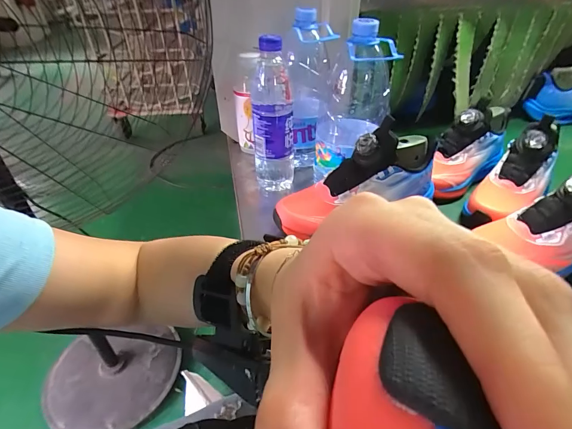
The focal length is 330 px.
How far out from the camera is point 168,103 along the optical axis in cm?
205.8

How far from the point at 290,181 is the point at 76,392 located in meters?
0.93

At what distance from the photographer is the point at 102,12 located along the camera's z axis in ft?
5.79

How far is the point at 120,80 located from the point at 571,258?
7.424 feet

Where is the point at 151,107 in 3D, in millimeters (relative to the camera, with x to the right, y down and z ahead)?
(-842, -667, 2088)

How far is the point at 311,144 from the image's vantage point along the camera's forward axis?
0.57 metres

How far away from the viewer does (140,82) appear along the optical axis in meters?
1.98

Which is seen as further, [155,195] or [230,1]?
[155,195]

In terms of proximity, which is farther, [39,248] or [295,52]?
[295,52]

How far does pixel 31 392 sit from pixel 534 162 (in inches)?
45.58

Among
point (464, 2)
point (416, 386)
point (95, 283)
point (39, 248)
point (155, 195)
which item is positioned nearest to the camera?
point (416, 386)

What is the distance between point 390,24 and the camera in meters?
0.63

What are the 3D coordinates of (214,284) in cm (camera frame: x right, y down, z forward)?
(-4.4, 4.3, 20.6)

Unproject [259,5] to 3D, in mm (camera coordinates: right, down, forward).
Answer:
(-53, -412, 656)

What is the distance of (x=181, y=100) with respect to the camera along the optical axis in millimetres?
2038

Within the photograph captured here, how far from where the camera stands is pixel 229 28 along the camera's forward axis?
36.46 inches

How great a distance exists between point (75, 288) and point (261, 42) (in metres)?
0.36

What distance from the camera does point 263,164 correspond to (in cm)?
53.8

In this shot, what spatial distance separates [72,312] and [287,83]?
0.39 m

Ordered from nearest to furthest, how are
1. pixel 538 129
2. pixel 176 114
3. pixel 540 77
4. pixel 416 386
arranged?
pixel 416 386
pixel 538 129
pixel 540 77
pixel 176 114

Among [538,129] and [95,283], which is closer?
[95,283]

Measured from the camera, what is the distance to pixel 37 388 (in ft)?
2.69

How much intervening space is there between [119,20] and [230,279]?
2.08 m
